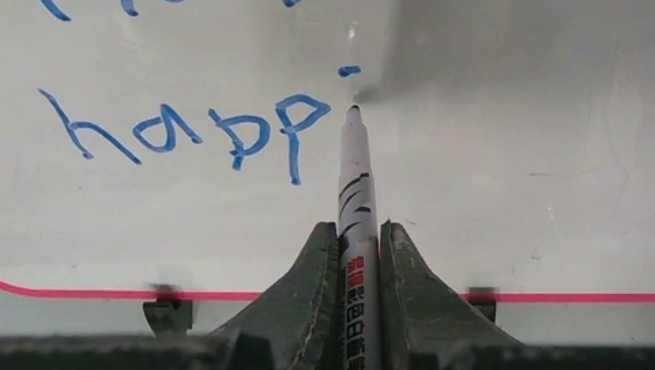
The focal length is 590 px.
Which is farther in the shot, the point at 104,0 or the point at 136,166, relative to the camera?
the point at 136,166

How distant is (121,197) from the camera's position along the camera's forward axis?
243 millimetres

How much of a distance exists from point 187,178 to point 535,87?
13.3 centimetres

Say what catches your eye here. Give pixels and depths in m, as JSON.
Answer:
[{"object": "white marker", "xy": [356, 193], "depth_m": 0.143}]

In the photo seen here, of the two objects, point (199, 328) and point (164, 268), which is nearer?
point (164, 268)

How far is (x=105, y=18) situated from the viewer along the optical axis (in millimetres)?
178

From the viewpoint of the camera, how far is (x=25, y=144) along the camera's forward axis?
225 mm

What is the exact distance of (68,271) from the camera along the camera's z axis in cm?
29.1

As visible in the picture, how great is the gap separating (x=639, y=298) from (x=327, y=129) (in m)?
0.171

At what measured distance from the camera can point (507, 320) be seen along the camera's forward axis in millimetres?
291

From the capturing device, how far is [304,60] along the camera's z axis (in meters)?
0.182

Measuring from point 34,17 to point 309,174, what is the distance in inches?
4.04

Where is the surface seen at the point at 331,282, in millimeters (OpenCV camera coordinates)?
(1, 16, 100)

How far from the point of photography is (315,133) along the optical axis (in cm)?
20.5

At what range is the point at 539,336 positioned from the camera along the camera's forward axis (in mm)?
291

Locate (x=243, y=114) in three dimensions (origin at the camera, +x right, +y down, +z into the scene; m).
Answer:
(-0.029, -0.024, 0.202)

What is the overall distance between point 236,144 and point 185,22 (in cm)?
5.1

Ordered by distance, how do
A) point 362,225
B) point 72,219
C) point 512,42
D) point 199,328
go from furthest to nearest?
1. point 199,328
2. point 72,219
3. point 512,42
4. point 362,225
